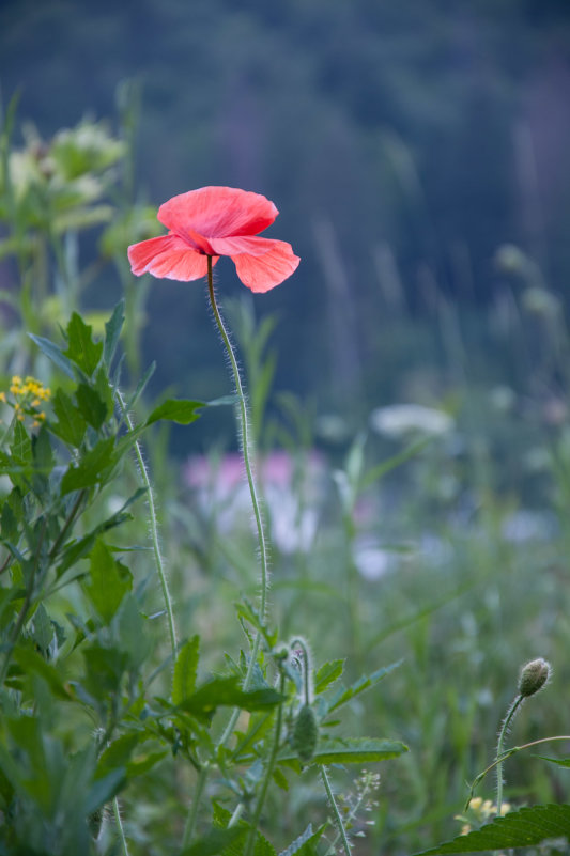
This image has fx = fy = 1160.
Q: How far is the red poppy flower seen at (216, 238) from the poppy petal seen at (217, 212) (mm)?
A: Best guess: 10 millimetres.
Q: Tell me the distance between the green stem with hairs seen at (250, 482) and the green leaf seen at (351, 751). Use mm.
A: 97 millimetres
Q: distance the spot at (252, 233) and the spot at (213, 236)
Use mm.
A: ~17 millimetres
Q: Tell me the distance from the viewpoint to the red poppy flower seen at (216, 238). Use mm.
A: The camera is 425 millimetres from the red poppy flower seen at (216, 238).
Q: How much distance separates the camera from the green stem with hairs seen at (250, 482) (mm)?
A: I'd say 406 millimetres.
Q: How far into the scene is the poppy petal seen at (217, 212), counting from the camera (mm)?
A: 422 millimetres, roughly.
